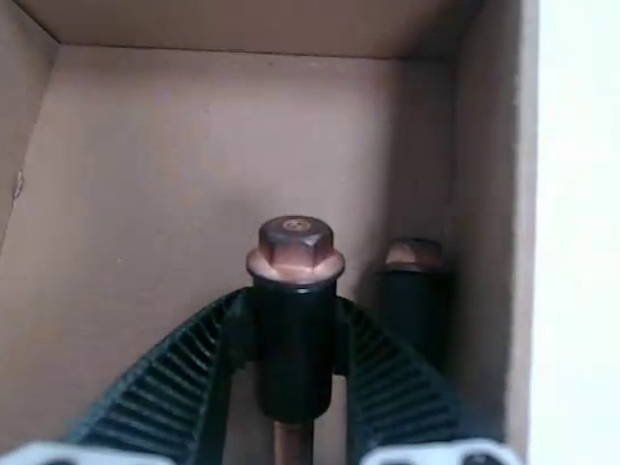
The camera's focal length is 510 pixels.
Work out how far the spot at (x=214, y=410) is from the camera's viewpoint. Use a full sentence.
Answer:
The distance from the camera to the spot at (x=214, y=410) is 9.9cm.
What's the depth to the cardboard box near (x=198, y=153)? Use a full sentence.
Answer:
The range from the camera to the cardboard box near (x=198, y=153) is 16.9cm.
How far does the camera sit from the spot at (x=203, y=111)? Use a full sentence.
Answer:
The depth of the spot at (x=203, y=111) is 17.4cm.
